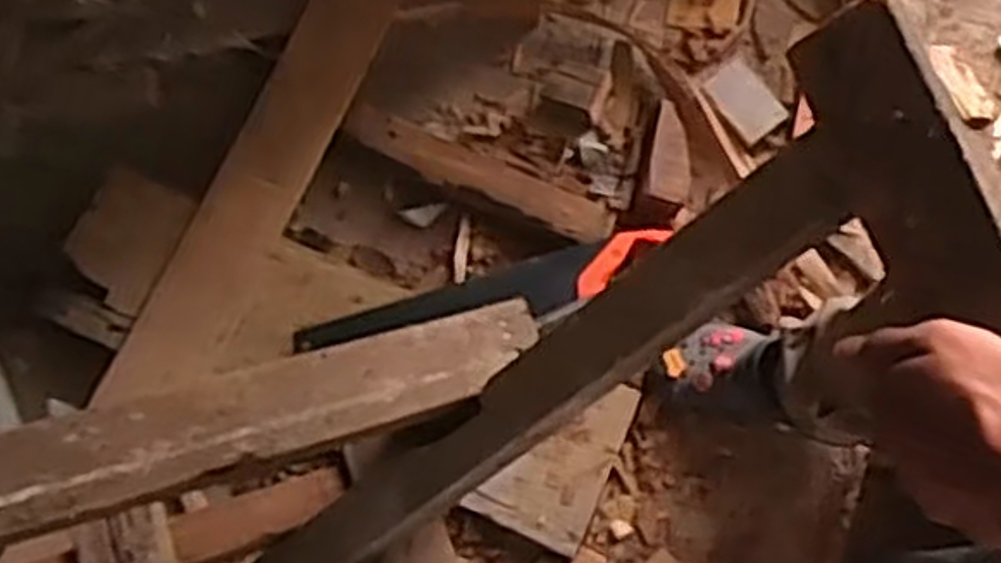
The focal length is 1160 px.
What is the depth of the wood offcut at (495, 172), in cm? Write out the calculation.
Edge pixels: (345, 123), (610, 231)
True size ≈ 33.0 cm
Size in pixels = √((610 − 345)² + (231 − 123)²) = 286 px
Distance from the camera = focal length × true size ÷ size in pixels = 1160 × 33.0 ÷ 286 = 133.8 cm
